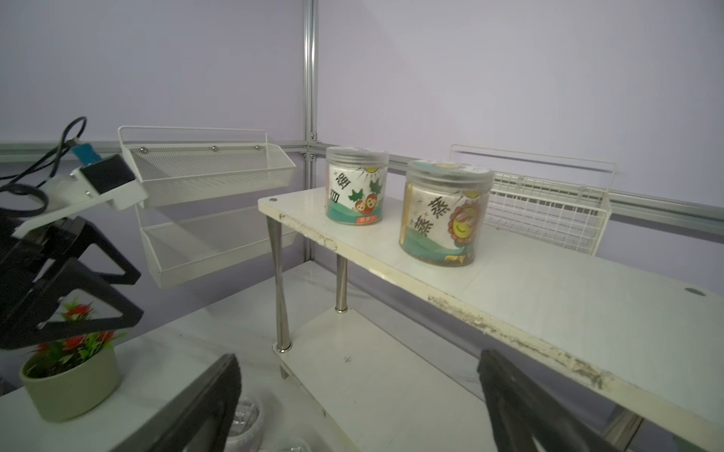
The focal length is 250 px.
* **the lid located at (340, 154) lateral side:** Left.
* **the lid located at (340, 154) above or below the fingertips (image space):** Above.
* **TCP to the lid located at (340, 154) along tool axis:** 9.7 in.
